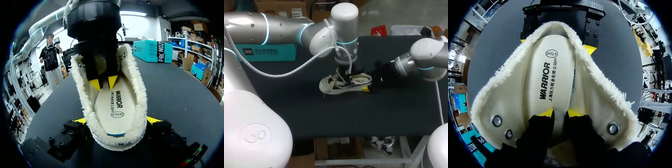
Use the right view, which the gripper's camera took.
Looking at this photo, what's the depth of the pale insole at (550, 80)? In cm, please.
9.3cm
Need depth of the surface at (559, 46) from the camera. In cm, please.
9.1cm
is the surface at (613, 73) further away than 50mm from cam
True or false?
true
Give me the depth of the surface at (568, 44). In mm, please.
90mm
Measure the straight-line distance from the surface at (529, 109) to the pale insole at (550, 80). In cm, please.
4.9cm
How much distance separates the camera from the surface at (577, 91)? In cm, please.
9.0cm
